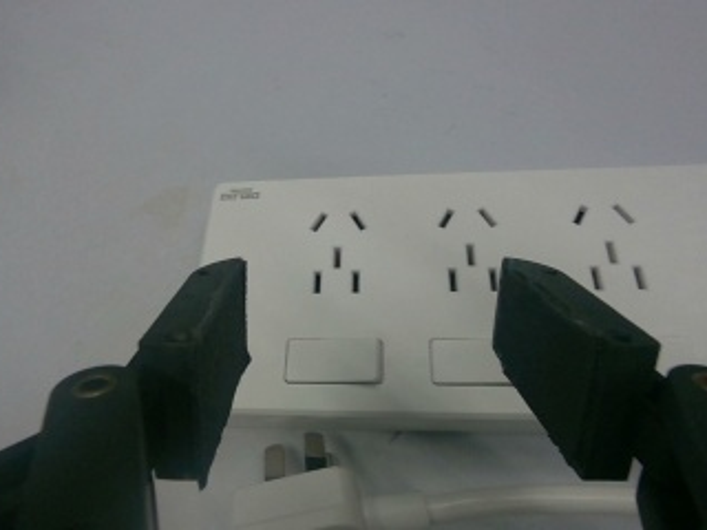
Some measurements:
> Between the spot at (78, 416) and the spot at (40, 93), how much farther out is the latter? Reply in plain English.
Looks like 190 mm.
> depth of the spot at (9, 396)
Reply in plain English.
Estimated at 173 mm.
> Depth check: is the spot at (248, 429) in front of the spot at (45, 155) from the camera's point of view?
yes
> Estimate depth: the spot at (454, 195). Reply in plain English.
I'd say 171 mm.
> From where this photo was taken, how far away is the spot at (655, 314)? Reply in plain English.
That's 146 mm.
